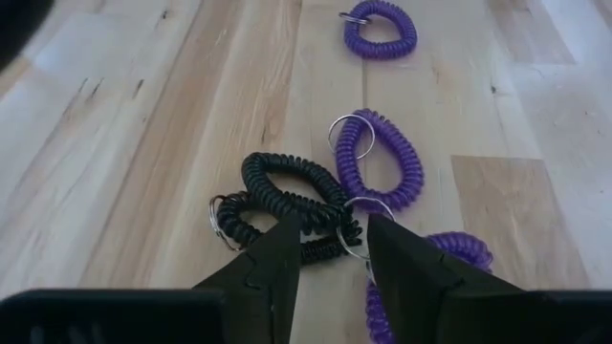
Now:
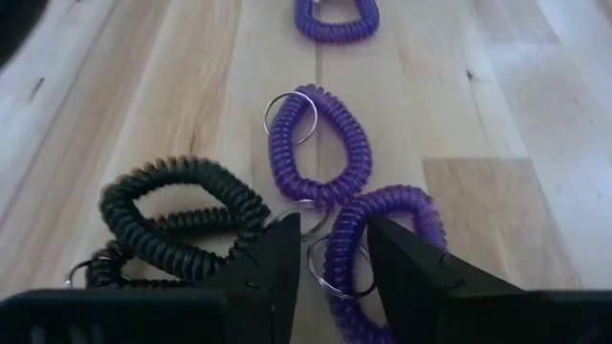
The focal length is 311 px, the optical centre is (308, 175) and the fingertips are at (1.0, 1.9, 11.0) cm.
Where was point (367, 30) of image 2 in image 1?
[407, 49]
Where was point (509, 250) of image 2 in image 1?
[521, 230]
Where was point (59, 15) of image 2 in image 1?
[150, 29]
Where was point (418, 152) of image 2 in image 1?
[448, 150]
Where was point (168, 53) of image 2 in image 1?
[240, 63]
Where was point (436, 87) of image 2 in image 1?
[464, 98]
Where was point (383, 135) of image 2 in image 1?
[420, 137]
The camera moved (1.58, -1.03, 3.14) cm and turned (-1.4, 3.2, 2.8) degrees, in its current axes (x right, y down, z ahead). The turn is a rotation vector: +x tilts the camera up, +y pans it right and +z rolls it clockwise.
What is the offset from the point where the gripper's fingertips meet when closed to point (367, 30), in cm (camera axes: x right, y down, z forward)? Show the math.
Same point in image 1: (407, 49)
Lens distortion: small
Without the rotation = (407, 49) rotated by (1.4, -3.2, -2.8) degrees = (383, 38)
Parallax in x = 383 - 367 = 16 px
Pixels from centre = 383 - 308 = 75 px
Depth = (focal length * move right - pixels from centre * move ahead) / parallax = (311 * 1.58 - 75 * 3.14) / 16 = (491.38 - 235.5) / 16 = 255.88 / 16 = 16.0 cm
Right of the camera = (x - centre x) * depth / focal length = (367 - 308) * 16.0 / 311 = 3.0 cm
Down from the camera = (y - centre y) * depth / focal length = (30 - 175) * 16.0 / 311 = -7.5 cm
From the fingertips = (right, down, depth) - fingertips = (3.0, -7.5, 16.0) - (1.0, 1.9, 11.0) = (2.0, -9.4, 5.0) cm
Between the fingers? no
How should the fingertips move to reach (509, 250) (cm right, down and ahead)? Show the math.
Same point in image 1: (521, 230)
Lens distortion: small
Without the rotation = (521, 230) rotated by (1.4, -3.2, -2.8) degrees = (498, 211)
Parallax in y = 211 - 250 = -39 px
Pixels from centre = 211 - 175 = 36 px
Depth = (focal length * move down - pixels from centre * move ahead) / parallax = (311 * (-1.03) - 36 * 3.14) / (-39) = (-320.33 - 113.04) / (-39) = -433.37 / (-39) = 11.1 cm
Right of the camera = (x - centre x) * depth / focal length = (509 - 308) * 11.1 / 311 = 7.2 cm
Down from the camera = (y - centre y) * depth / focal length = (250 - 175) * 11.1 / 311 = 2.7 cm
From the fingertips = (right, down, depth) - fingertips = (7.2, 2.7, 11.1) - (1.0, 1.9, 11.0) = (6.2, 0.8, 0.1) cm
Between the fingers? no
